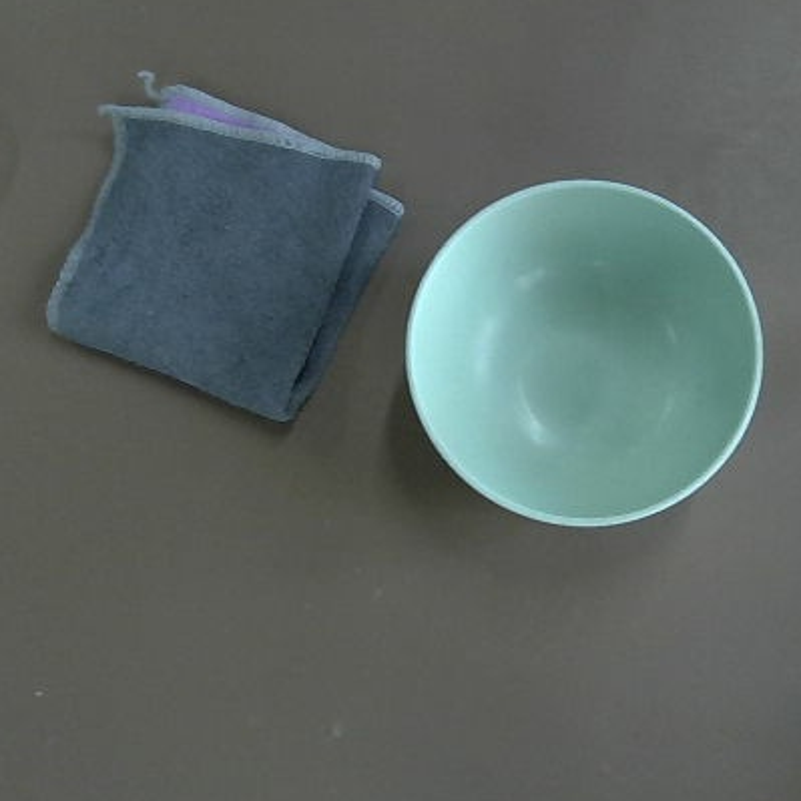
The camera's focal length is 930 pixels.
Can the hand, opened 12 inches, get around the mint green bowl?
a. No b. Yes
b
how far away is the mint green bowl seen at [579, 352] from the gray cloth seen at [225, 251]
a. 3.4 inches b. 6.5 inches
b
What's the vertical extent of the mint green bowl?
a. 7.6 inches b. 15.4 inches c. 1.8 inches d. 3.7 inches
c
